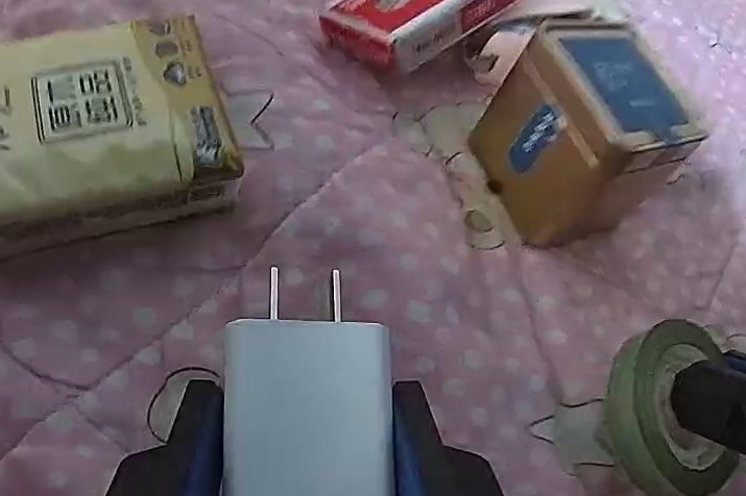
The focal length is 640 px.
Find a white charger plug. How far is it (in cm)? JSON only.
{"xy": [308, 445], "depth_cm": 10.6}
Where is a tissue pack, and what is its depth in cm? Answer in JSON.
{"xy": [79, 138], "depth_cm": 14.1}
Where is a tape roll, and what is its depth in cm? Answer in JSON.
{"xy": [652, 414], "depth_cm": 13.3}
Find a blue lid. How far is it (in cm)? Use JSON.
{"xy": [623, 83], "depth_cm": 16.2}
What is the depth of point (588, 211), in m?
0.17
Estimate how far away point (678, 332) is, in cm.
14.8
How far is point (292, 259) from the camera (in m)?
0.16
